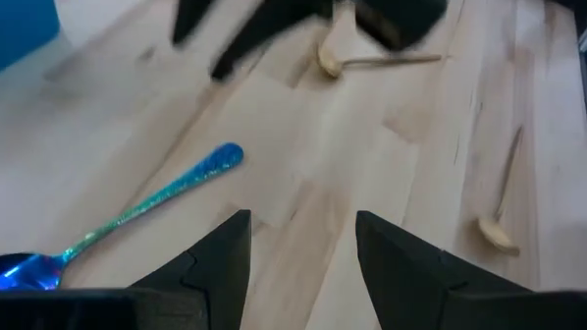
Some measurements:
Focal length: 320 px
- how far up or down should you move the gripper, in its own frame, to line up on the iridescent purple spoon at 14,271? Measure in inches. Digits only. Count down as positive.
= 2.3
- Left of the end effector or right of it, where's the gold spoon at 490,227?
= right
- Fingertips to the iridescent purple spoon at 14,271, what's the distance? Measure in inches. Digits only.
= 6.8
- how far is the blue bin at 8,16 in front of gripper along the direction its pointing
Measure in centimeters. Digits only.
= 14.9
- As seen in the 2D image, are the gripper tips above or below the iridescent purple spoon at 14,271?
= above
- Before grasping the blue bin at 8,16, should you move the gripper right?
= nope
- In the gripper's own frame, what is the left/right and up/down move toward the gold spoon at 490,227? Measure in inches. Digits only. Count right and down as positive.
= 6.6, 3.2
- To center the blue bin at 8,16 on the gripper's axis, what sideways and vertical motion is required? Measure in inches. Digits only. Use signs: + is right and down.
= -7.9, -3.2
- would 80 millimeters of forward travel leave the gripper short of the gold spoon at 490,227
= yep
